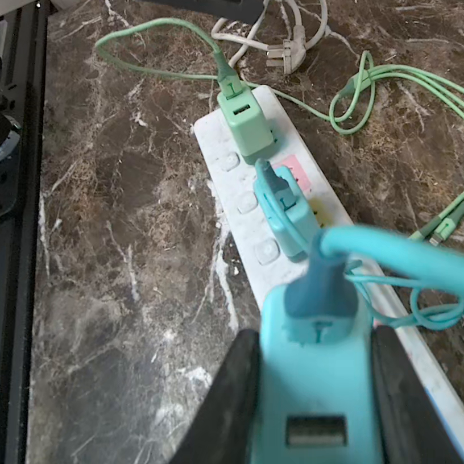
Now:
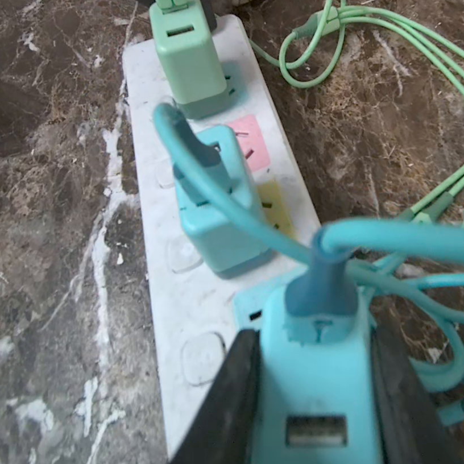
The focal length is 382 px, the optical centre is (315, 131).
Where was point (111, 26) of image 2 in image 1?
[197, 100]
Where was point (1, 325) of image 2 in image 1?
[164, 322]
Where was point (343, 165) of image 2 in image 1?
[385, 189]
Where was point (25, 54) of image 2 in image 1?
[138, 129]
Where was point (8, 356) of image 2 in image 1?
[173, 341]
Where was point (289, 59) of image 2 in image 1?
[337, 114]
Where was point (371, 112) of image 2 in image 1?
[402, 147]
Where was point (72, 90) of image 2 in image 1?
[178, 153]
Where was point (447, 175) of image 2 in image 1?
[463, 188]
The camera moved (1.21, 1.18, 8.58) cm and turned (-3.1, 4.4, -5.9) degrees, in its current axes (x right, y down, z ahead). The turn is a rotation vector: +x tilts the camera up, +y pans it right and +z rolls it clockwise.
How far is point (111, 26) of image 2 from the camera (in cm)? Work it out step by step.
Match in image 1: (197, 100)
Lens distortion: small, but non-square pixels can throw off triangulation
Depth ≈ 30.9 cm
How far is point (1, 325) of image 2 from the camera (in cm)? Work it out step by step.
Match in image 1: (164, 322)
Lens distortion: small, but non-square pixels can throw off triangulation
Depth ≈ 18.9 cm
